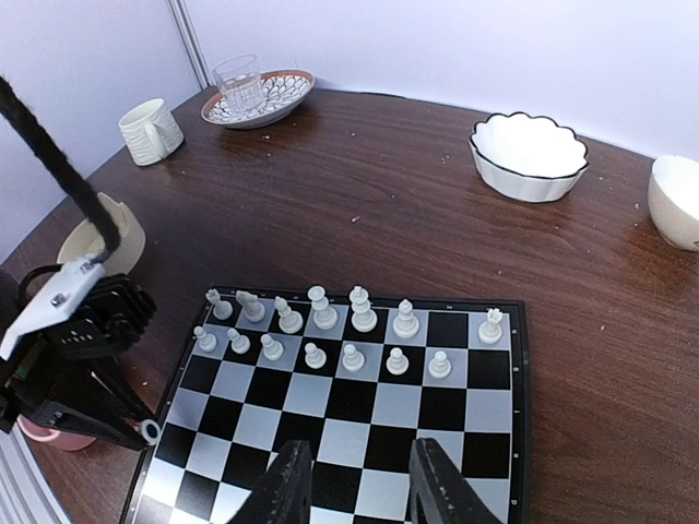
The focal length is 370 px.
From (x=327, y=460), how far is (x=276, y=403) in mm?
57

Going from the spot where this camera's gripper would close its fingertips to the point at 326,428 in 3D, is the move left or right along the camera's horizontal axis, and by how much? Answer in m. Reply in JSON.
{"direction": "left", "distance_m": 0.021}

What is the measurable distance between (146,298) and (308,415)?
0.145 m

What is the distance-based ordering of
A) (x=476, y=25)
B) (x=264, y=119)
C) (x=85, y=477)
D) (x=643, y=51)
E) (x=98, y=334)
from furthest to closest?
(x=264, y=119) → (x=476, y=25) → (x=643, y=51) → (x=85, y=477) → (x=98, y=334)

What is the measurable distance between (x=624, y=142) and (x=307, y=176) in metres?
0.469

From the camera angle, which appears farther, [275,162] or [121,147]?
[121,147]

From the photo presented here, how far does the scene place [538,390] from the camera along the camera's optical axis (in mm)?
242

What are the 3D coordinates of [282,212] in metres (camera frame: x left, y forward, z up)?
(0.083, 0.417, 0.053)

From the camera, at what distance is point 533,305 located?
0.953 feet

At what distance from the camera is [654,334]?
24.6 centimetres

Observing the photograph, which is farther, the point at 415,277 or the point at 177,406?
the point at 415,277

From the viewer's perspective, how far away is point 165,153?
0.541 metres

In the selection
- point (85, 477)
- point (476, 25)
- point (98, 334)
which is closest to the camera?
point (98, 334)

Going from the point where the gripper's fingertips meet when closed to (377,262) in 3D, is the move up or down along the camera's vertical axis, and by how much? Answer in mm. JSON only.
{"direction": "up", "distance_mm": 51}

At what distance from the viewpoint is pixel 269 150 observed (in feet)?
1.695

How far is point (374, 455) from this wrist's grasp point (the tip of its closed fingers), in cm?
14.6

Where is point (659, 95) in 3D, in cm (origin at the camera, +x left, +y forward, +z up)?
(-42.0, 35.6, 22.6)

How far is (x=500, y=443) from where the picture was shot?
20.9cm

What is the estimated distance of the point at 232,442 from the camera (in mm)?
234

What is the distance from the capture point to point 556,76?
432mm

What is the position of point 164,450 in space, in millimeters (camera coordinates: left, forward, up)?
(146, 233, -147)

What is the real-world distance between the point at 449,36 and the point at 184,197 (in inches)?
17.91

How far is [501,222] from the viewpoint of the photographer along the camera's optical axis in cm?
35.8

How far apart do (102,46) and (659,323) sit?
39.16 inches

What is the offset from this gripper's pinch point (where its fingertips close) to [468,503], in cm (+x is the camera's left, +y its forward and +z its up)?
(-2.1, -3.2, 0.6)

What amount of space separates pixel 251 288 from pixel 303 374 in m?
0.117

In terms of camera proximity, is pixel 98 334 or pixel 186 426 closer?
pixel 98 334
